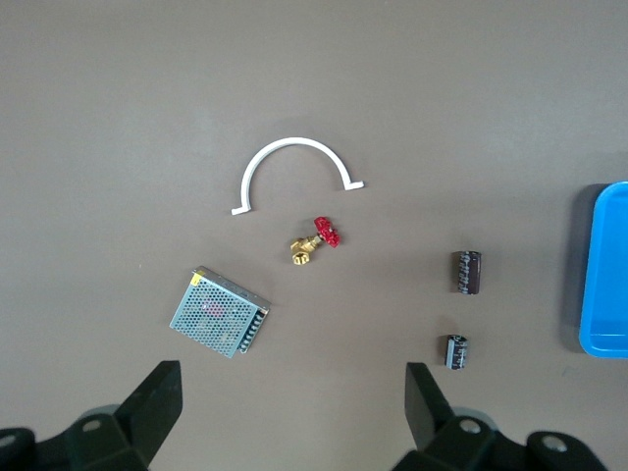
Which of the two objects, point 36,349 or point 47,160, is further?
point 36,349

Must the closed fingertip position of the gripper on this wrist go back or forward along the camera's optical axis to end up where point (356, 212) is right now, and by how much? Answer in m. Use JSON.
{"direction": "forward", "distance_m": 0.419}

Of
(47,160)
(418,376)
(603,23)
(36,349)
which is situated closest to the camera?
(418,376)

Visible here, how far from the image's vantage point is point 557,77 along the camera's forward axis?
1.763 ft

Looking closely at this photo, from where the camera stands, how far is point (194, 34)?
0.551 meters

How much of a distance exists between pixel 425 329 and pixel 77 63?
0.673 m

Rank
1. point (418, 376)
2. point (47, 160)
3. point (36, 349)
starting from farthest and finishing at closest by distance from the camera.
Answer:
point (36, 349) → point (47, 160) → point (418, 376)

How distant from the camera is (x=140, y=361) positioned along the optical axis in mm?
642

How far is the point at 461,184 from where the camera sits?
569 mm

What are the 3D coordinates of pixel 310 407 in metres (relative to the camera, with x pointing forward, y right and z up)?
(0.641, -0.011, -0.284)

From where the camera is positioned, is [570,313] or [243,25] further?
[570,313]

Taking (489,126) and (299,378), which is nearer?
(489,126)

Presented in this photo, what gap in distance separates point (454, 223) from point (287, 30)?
1.233 feet

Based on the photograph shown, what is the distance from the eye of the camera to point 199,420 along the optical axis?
65.6 cm

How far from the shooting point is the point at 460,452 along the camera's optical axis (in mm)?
93

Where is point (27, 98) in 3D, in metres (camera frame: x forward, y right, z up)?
(0.578, -0.443, 0.216)

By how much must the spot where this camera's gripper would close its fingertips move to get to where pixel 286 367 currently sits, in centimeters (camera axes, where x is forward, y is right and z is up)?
(46.6, -4.1, -15.0)

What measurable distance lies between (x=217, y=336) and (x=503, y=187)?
19.52 inches

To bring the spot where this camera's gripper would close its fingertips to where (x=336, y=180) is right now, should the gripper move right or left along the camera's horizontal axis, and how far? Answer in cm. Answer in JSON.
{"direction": "right", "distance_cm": 3.9}

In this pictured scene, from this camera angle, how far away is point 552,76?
538 mm

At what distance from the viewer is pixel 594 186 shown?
0.560 meters

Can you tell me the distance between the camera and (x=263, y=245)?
598 mm

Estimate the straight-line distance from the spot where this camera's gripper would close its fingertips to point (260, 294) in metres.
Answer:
0.455

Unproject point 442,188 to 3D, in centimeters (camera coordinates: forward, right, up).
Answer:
(57.1, 18.8, 7.6)

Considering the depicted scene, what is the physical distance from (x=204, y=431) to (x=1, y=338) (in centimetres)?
38.2

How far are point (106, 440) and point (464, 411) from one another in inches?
25.66

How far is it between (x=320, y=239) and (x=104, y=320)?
39.1 centimetres
